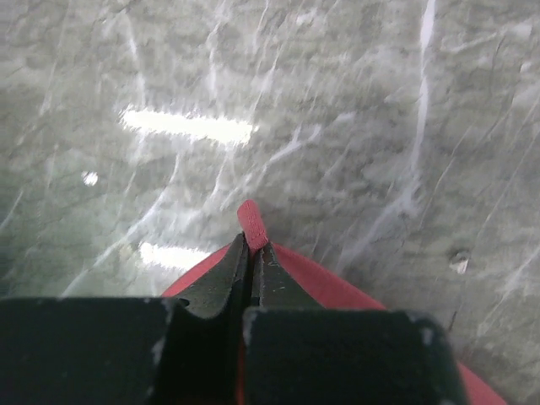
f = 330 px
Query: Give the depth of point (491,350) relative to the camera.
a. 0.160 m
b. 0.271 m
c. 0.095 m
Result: a. 0.160 m
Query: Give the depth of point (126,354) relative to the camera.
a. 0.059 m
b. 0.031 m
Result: b. 0.031 m
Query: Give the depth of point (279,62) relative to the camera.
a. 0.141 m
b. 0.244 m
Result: a. 0.141 m
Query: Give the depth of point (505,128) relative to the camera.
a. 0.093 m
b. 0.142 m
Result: b. 0.142 m
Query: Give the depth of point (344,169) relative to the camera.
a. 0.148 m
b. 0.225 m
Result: a. 0.148 m
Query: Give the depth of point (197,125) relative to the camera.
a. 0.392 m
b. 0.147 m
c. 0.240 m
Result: b. 0.147 m
